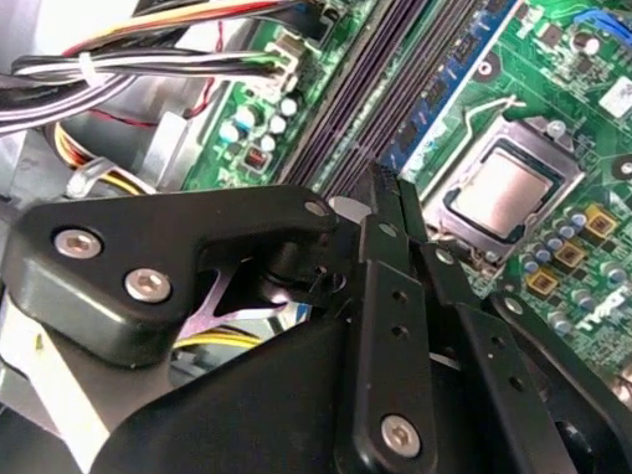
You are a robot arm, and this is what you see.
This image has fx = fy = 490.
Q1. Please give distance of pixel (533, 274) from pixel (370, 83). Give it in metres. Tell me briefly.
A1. Looks like 0.115 m.

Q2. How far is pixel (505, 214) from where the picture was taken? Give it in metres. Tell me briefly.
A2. Close to 0.207 m.

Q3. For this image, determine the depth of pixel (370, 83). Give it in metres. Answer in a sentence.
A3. It's 0.188 m away.

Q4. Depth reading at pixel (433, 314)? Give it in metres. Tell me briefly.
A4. Close to 0.109 m.

